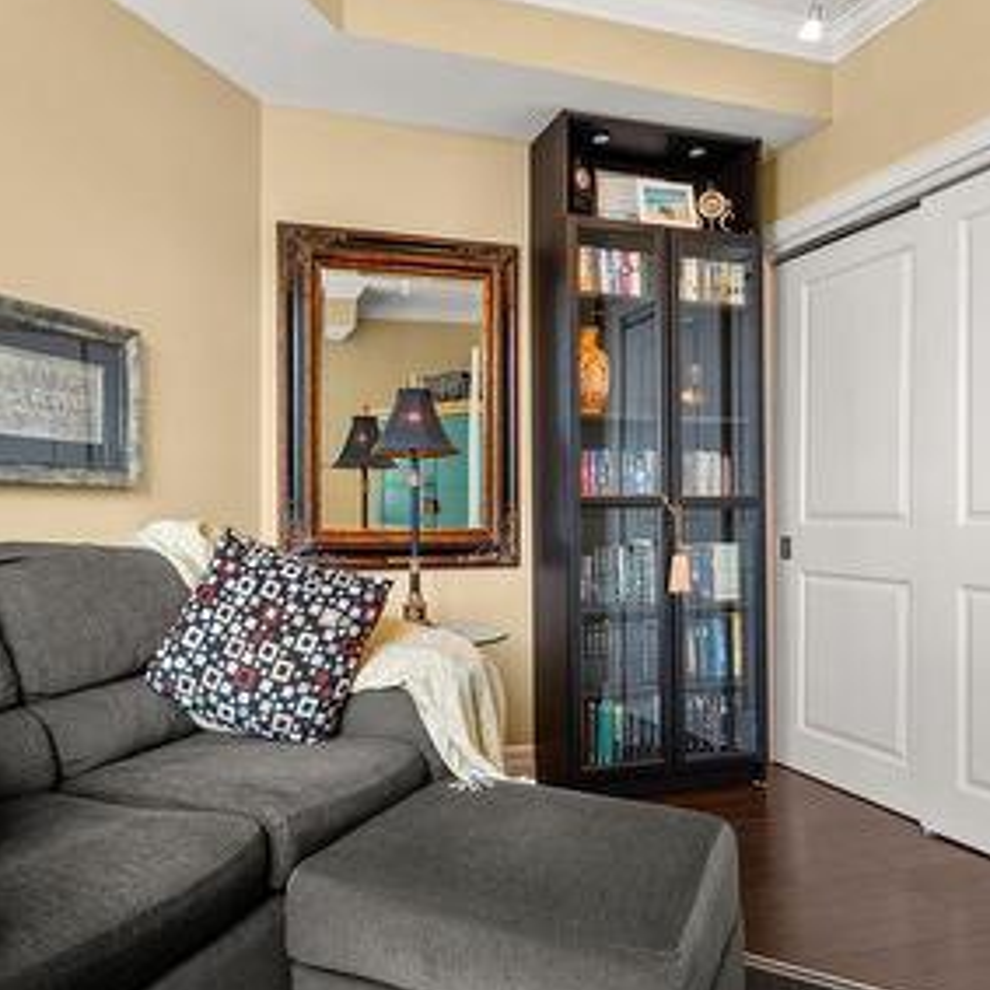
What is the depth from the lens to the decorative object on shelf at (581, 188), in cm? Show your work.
Opposite edges: (583, 163), (583, 214)
Physical size across the view ~ 19.6 cm
Size in pixels = 214 - 163 = 51 px
Focal length ~ 870 px
Depth = focal length * physical size / size in pixels = 870 * 19.6 / 51 = 334.4 cm
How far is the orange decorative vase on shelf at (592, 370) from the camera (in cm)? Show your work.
Opposite edges: (592, 324), (596, 416)
Physical size across the view ~ 33.8 cm
Size in pixels = sqrt((596 - 592)**2 + (416 - 324)**2) = 92 px
Depth = focal length * physical size / size in pixels = 870 * 33.8 / 92 = 319.6 cm
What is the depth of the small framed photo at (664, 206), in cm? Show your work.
Opposite edges: (637, 203), (697, 203)
Physical size across the view ~ 22.7 cm
Size in pixels = 697 - 637 = 60 px
Depth = focal length * physical size / size in pixels = 870 * 22.7 / 60 = 329.1 cm
